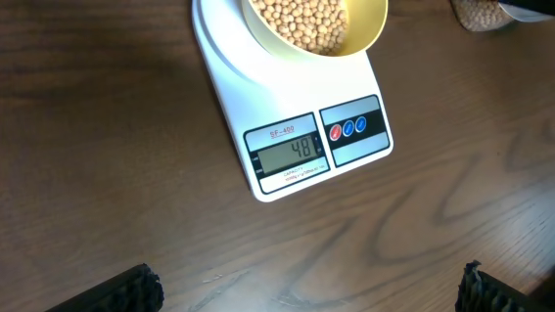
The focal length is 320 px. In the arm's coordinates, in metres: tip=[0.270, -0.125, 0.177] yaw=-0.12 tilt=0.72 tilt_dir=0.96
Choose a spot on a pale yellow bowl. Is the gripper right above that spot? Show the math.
Pale yellow bowl: at (264, 34)
Going straight down, the gripper lands at: (225, 249)
Gap right in the image ≈ 0.008 m
Gap up in the image ≈ 0.151 m
Image right, in the arm's axes = (cos(yaw), sin(yaw)) = (cos(-0.12), sin(-0.12)) = (0.993, -0.120)
Image up, in the arm's axes = (-sin(yaw), cos(yaw)) = (0.120, 0.993)
Move = gap right * image right + gap up * image up = 0.008 * (0.993, -0.120) + 0.151 * (0.120, 0.993) = (0.026, 0.149) m
New position = tip + move = (0.270, -0.125) + (0.026, 0.149) = (0.296, 0.024) m
Distance to move = sqrt(0.026^2 + 0.149^2) = 0.151 m
Lined up (within 0.02 m)? 0.151 >= 0.02, so no
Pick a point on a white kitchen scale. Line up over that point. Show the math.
White kitchen scale: at (303, 109)
Going straight down, the gripper lands at: (225, 249)
Gap right in the image ≈ 0.058 m
Gap up in the image ≈ 0.122 m
Image right, in the arm's axes = (cos(yaw), sin(yaw)) = (cos(-0.12), sin(-0.12)) = (0.993, -0.120)
Image up, in the arm's axes = (-sin(yaw), cos(yaw)) = (0.120, 0.993)
Move = gap right * image right + gap up * image up = 0.058 * (0.993, -0.120) + 0.122 * (0.120, 0.993) = (0.072, 0.114) m
New position = tip + move = (0.270, -0.125) + (0.072, 0.114) = (0.342, -0.011) m
Distance to move = sqrt(0.072^2 + 0.114^2) = 0.135 m
Lined up before the move (within 0.02 m)? 0.135 >= 0.02, so no
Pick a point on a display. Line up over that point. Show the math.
Display: at (295, 151)
Going straight down, the gripper lands at: (225, 249)
Gap right in the image ≈ 0.052 m
Gap up in the image ≈ 0.084 m
Image right, in the arm's axes = (cos(yaw), sin(yaw)) = (cos(-0.12), sin(-0.12)) = (0.993, -0.120)
Image up, in the arm's axes = (-sin(yaw), cos(yaw)) = (0.120, 0.993)
Move = gap right * image right + gap up * image up = 0.052 * (0.993, -0.120) + 0.084 * (0.120, 0.993) = (0.062, 0.077) m
New position = tip + move = (0.270, -0.125) + (0.062, 0.077) = (0.332, -0.048) m
Distance to move = sqrt(0.062^2 + 0.077^2) = 0.099 m
Lined up before the move (within 0.02 m)? 0.099 >= 0.02, so no
